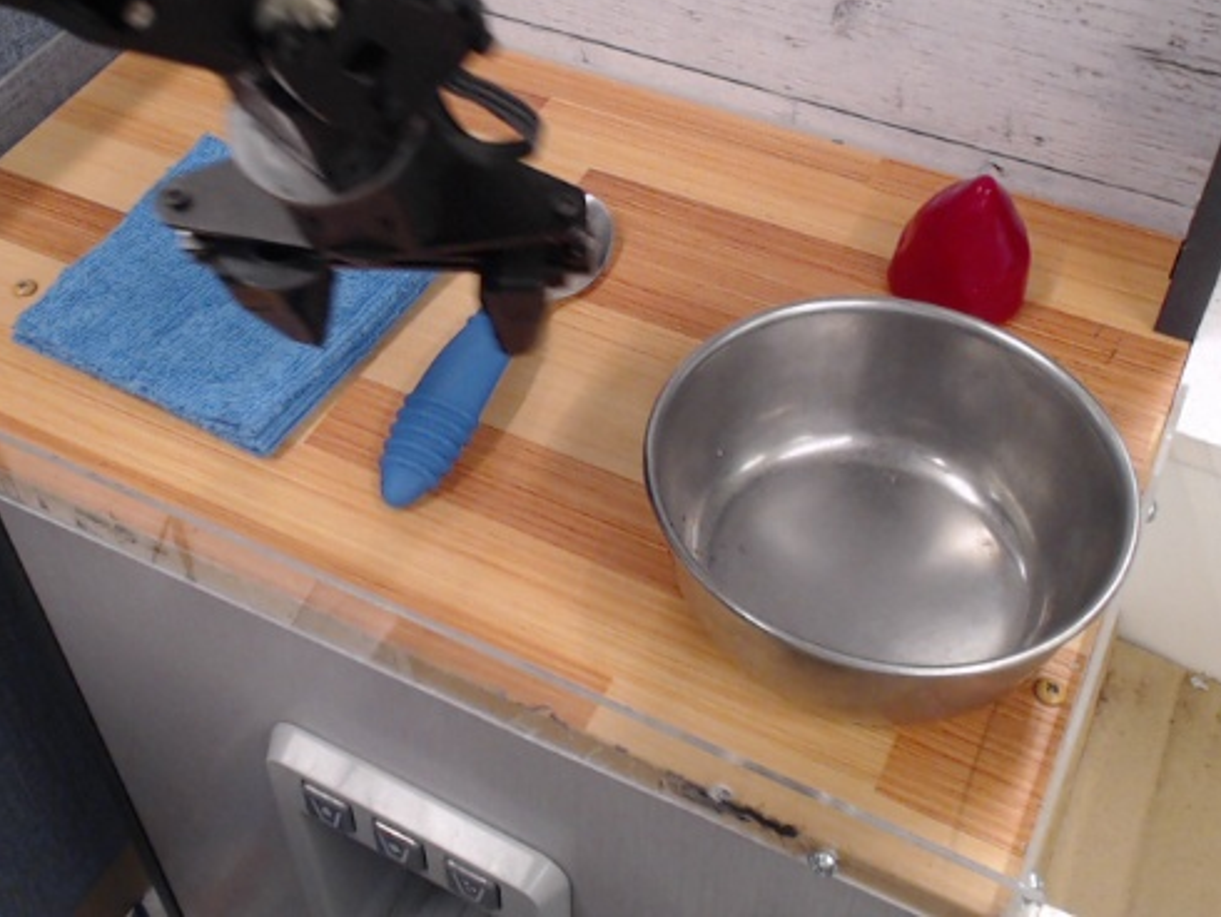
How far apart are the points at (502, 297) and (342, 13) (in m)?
0.123
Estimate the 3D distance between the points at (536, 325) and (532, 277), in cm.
2.5
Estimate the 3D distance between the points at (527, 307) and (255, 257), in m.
0.066
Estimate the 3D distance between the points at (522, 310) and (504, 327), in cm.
1.6
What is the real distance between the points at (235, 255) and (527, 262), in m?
0.071
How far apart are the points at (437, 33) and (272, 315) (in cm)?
12.9
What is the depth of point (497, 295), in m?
0.358
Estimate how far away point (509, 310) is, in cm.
36.7
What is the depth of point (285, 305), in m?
0.375
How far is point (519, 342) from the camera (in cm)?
39.4
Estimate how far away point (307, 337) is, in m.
0.403
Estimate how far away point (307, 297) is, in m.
0.395
